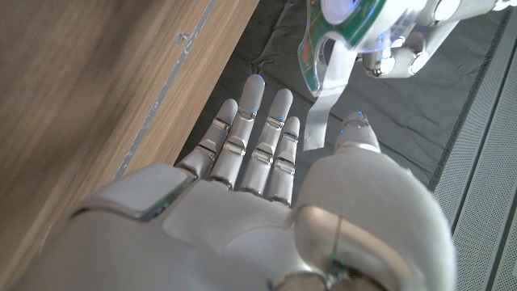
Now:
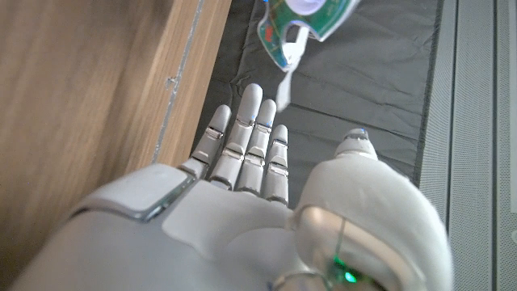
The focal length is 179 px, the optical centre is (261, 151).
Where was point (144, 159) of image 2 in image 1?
[137, 111]
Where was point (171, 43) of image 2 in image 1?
out of view
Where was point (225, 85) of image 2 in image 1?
[246, 63]
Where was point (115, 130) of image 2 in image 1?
[104, 68]
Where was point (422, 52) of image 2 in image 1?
[464, 82]
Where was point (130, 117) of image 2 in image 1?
[125, 60]
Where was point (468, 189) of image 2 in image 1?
[472, 238]
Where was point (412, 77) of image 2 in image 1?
[445, 105]
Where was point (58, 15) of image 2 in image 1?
out of view
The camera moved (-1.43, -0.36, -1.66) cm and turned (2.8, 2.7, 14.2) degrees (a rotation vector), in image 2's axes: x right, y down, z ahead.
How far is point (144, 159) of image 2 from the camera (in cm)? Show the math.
In image 1: (137, 111)
Lens distortion: small
Corrected for the turn = (137, 111) rotated by (-2.8, -2.7, -14.2) degrees = (120, 152)
Disparity in x = 120 - 144 = -24 px
Pixels from centre = 120 - 261 = -141 px
Depth = (focal length * move right - pixels from centre * move ahead) / disparity = (179 * (-1.43) - (-141) * (-1.66)) / (-24) = (-255.97 - 234.06) / (-24) = -490.03 / (-24) = 20.4 cm
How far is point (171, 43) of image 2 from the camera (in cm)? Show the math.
In image 1: out of view, so can't triangulate
Estimated depth: about 21.0 cm
